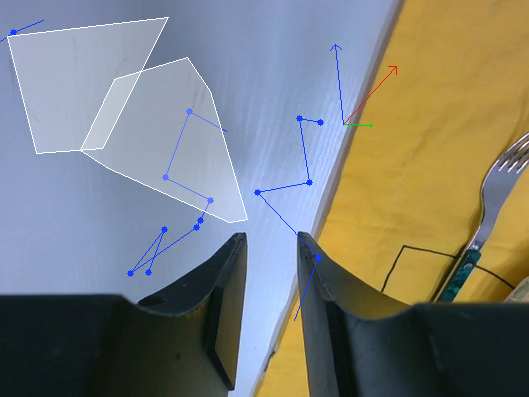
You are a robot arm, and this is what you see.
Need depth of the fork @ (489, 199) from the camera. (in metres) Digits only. 0.212
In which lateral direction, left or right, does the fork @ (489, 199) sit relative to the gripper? right
